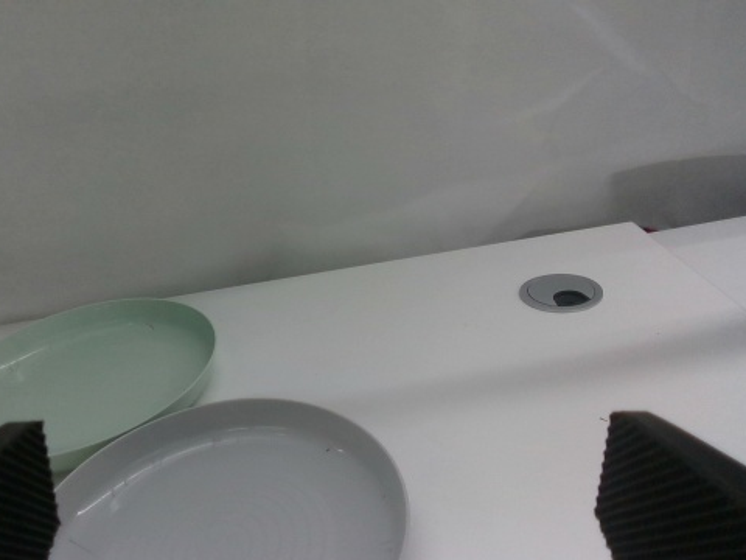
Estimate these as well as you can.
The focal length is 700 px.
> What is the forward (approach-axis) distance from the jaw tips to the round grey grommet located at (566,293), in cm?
38.6 cm
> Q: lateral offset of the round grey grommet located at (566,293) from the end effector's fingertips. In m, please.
0.186 m right
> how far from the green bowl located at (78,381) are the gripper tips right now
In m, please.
0.425 m
